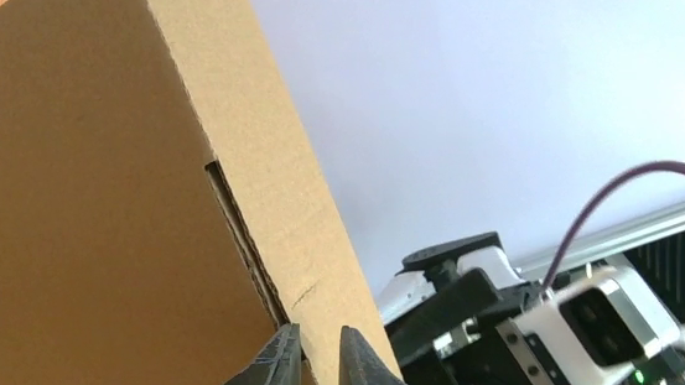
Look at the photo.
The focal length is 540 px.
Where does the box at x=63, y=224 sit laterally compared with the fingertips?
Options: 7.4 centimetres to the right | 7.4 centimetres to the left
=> 7.4 centimetres to the left
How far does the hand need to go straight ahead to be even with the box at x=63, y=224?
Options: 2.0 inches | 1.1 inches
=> 1.1 inches
